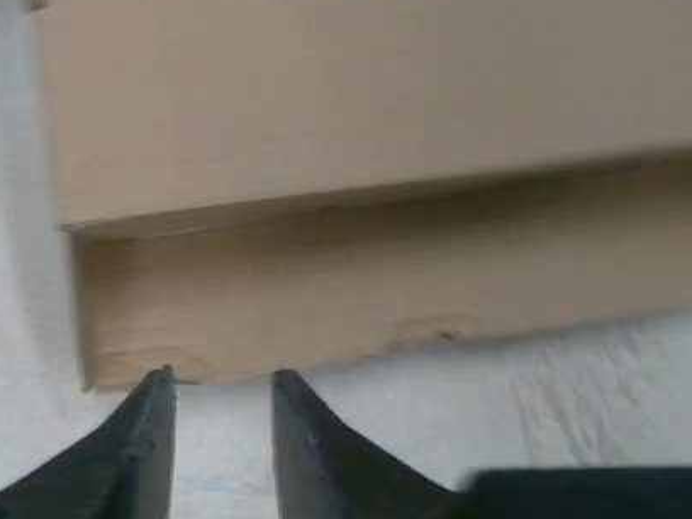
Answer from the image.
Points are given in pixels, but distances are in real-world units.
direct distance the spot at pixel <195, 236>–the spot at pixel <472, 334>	112 mm
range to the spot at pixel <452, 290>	292 mm
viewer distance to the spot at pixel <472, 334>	292 mm
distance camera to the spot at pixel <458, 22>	228 mm
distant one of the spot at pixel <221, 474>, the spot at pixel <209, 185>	the spot at pixel <221, 474>
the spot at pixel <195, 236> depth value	257 mm
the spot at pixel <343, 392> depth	283 mm
